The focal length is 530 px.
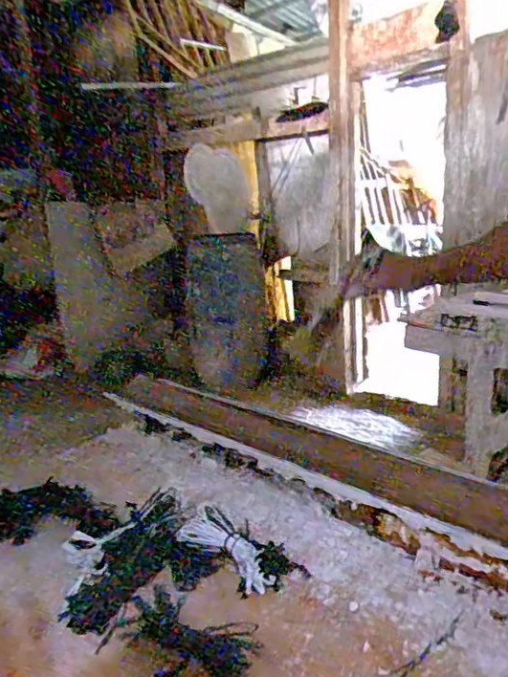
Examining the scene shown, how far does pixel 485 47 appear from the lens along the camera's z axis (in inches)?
79.29

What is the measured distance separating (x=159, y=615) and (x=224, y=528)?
0.408 ft

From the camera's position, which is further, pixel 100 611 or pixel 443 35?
pixel 443 35

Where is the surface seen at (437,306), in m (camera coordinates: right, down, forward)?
(0.566, -0.097, 1.623)

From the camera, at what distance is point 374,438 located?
111.67 inches

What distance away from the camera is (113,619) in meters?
0.543

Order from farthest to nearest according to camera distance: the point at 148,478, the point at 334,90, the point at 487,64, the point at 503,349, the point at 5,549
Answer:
1. the point at 334,90
2. the point at 487,64
3. the point at 503,349
4. the point at 148,478
5. the point at 5,549

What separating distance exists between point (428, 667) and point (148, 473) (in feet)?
1.698

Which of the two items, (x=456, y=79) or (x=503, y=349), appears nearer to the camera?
(x=503, y=349)

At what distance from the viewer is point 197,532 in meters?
0.628

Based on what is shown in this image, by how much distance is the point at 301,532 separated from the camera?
0.673m

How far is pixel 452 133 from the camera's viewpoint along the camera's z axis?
7.612 ft

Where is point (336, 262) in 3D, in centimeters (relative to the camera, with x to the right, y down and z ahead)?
(44.7, -40.7, 288.1)

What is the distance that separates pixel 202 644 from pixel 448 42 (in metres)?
2.555

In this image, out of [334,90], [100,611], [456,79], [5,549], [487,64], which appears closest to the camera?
[100,611]

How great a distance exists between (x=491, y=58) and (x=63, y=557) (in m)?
2.197

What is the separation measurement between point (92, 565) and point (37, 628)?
3.47 inches

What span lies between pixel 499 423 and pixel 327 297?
5.113 feet

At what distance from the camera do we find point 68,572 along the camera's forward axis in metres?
0.573

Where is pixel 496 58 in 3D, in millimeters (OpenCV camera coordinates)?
(893, -1023, 1973)

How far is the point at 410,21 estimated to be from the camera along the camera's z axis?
2.332 meters

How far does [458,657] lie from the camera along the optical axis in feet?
1.566

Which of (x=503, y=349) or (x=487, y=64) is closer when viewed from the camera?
(x=503, y=349)
